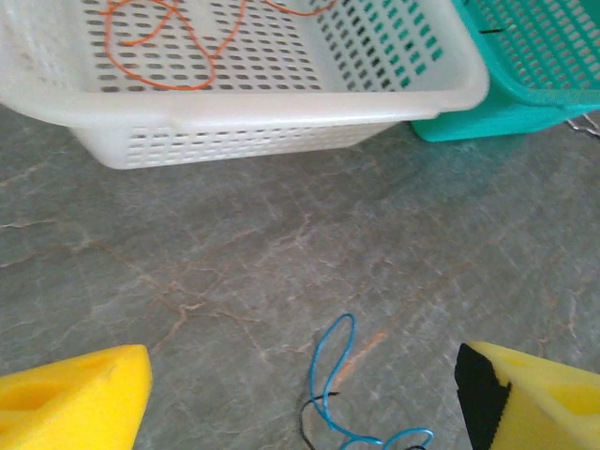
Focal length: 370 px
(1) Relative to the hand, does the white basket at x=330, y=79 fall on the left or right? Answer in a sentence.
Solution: With respect to the fingers, the white basket is located on the right.
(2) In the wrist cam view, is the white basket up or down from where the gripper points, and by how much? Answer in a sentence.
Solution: Looking through the wrist camera, the vertical separation between the gripper's forward line and the white basket is 5 cm up.
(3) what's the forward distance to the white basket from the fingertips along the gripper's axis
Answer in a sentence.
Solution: Moving straight along its axis, the tool tip reaches the level of the white basket after 27 cm.
